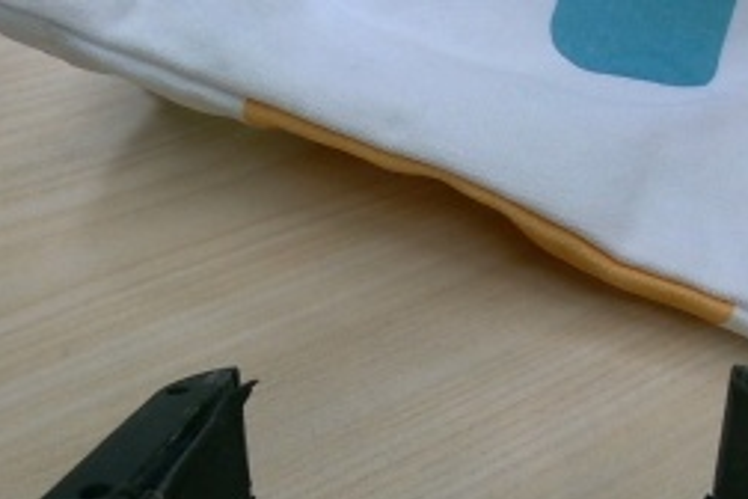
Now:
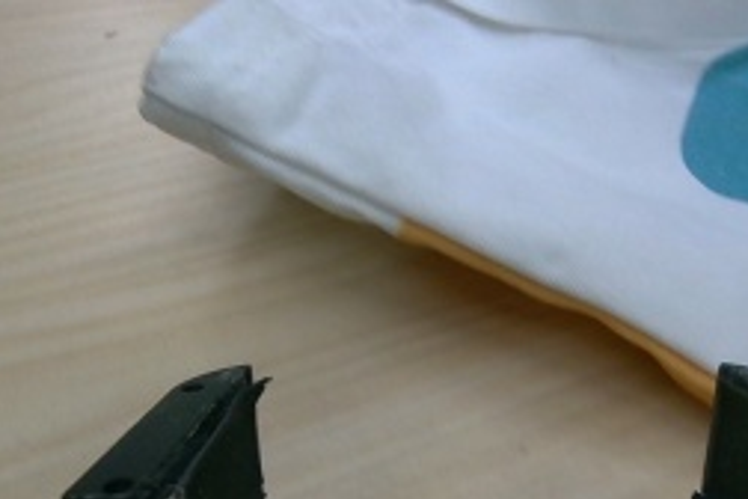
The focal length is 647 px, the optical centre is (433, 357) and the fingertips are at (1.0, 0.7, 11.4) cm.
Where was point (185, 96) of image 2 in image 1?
out of view
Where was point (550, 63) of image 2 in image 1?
out of view
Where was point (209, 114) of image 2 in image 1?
[42, 9]
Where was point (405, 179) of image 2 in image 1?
[242, 59]
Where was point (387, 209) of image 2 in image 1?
[227, 91]
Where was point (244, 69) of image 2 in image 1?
out of view
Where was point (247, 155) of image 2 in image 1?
[87, 50]
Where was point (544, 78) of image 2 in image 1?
out of view
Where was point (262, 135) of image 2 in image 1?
[98, 26]
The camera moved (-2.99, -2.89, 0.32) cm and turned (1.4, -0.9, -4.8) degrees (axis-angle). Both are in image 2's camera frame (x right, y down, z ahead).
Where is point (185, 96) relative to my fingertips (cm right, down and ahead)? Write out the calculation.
Match in image 1: out of view, so can't triangulate
Estimated depth ≈ 15.9 cm
Right of the camera = (x - centre x) · depth / focal length = (185 - 433) · 15.9 / 647 = -6.1 cm
Down from the camera = (y - centre y) · depth / focal length = (96 - 357) · 15.9 / 647 = -6.4 cm
Offset = (right, down, depth) - fingertips = (-6.1, -6.4, 15.9) - (1.0, 0.7, 11.4) = (-7.1, -7.1, 4.5) cm
Would the fingertips close on that exact spot? no
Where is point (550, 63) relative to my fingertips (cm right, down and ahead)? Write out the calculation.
Match in image 1: out of view, so can't triangulate
Estimated depth ≈ 21.6 cm
Right of the camera = (x - centre x) · depth / focal length = (550 - 433) · 21.6 / 647 = 3.9 cm
Down from the camera = (y - centre y) · depth / focal length = (63 - 357) · 21.6 / 647 = -9.8 cm
Offset = (right, down, depth) - fingertips = (3.9, -9.8, 21.6) - (1.0, 0.7, 11.4) = (2.9, -10.5, 10.2) cm
Would the fingertips close on that exact spot? no
